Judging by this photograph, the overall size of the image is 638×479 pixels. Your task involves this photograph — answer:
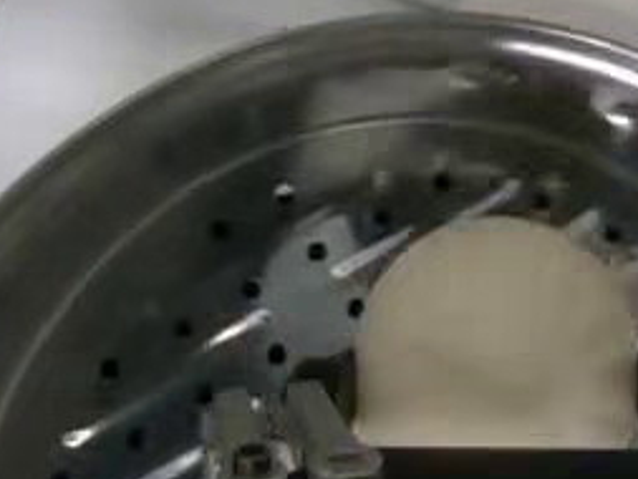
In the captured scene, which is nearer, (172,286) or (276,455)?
(276,455)

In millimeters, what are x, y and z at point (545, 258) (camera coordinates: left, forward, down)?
(-60, 217, 5)

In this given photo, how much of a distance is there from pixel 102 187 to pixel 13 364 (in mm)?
65

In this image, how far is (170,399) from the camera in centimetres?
27.8

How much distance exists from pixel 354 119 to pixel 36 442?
139 mm

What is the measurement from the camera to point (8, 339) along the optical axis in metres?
0.254

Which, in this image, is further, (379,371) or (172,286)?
(172,286)

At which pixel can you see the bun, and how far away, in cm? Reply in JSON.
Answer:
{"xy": [495, 326], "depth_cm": 21.1}

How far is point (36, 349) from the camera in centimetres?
27.1

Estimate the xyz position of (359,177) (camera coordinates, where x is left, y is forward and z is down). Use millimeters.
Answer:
(-14, 287, -21)

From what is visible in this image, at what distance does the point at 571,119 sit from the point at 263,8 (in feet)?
0.820

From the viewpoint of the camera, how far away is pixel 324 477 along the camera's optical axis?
0.497 feet

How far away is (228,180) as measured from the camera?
0.932ft

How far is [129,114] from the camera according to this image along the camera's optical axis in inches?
8.77

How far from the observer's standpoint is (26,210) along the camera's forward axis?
0.712 feet

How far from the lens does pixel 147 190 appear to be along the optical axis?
26.1 centimetres

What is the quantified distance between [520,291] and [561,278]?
0.038 ft

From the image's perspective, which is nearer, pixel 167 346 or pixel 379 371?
pixel 379 371
